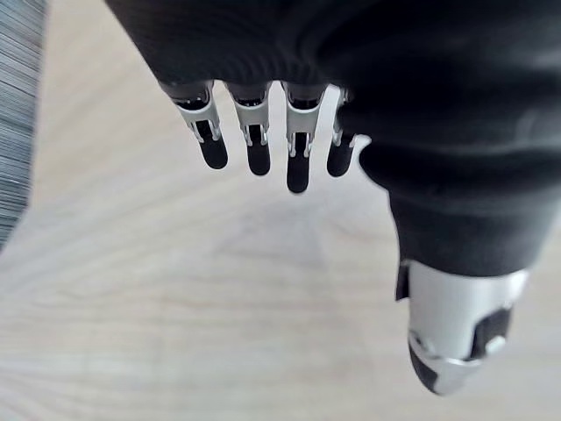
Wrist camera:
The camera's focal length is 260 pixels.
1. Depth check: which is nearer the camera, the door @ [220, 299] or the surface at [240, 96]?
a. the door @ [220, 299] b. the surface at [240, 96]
b
